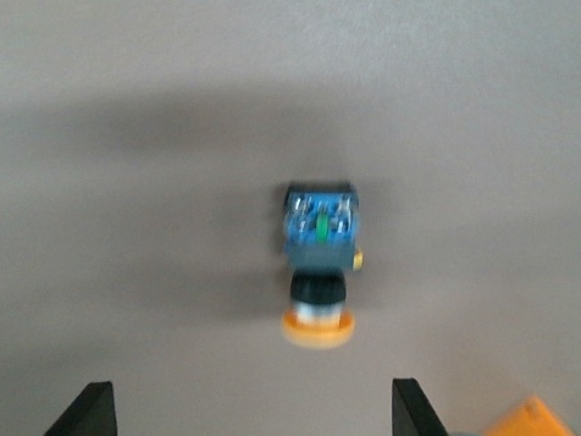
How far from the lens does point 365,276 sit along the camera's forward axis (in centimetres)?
26.1

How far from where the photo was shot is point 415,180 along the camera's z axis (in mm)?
245

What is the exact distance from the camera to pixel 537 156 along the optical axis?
0.795 ft

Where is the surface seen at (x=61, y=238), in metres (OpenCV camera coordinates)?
(-0.123, 0.011, 0.251)

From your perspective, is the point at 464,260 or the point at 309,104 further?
the point at 464,260

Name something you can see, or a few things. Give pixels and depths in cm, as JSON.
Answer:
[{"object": "button", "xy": [319, 265], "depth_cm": 23.0}]

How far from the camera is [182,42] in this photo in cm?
22.2

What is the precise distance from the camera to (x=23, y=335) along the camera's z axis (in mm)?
268

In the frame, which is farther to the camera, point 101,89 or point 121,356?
point 121,356

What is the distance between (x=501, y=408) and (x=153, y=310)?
0.22m

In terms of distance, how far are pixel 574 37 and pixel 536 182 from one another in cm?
7.2

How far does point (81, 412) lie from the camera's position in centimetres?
12.8

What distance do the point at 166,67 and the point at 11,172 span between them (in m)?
0.10

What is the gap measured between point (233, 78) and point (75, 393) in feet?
0.68

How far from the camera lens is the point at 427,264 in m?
0.26

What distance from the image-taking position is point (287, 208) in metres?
0.23

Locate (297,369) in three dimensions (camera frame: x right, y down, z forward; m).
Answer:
(0.004, 0.089, 0.278)

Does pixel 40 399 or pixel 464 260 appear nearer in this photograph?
pixel 464 260
